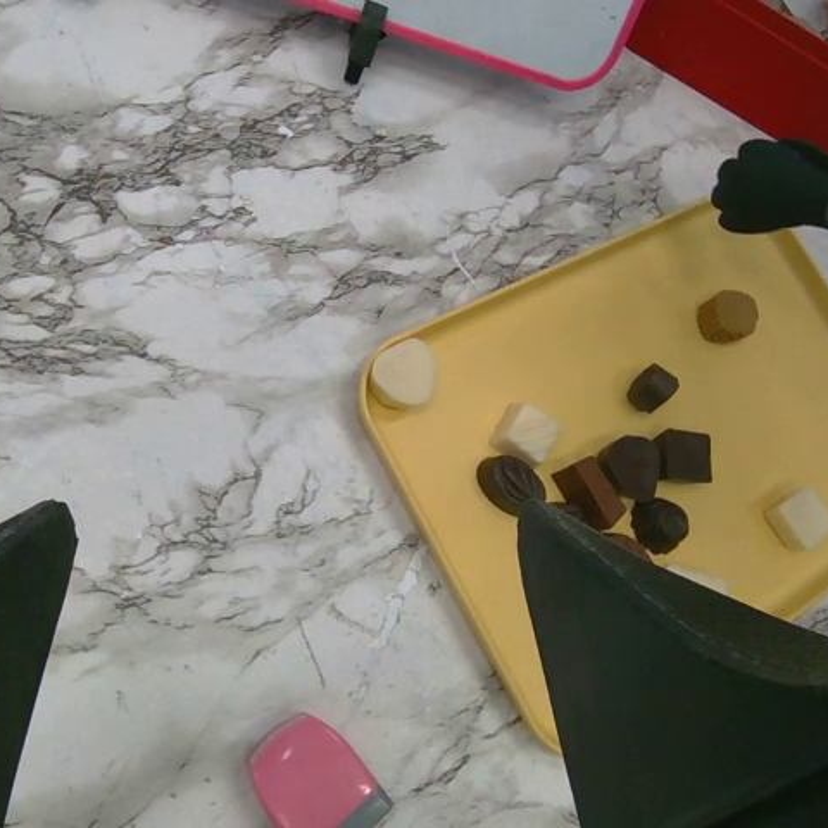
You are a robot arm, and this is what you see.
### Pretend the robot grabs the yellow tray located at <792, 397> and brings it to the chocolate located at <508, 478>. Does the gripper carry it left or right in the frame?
Left.

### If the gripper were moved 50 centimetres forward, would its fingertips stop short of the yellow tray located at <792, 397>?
Nope.

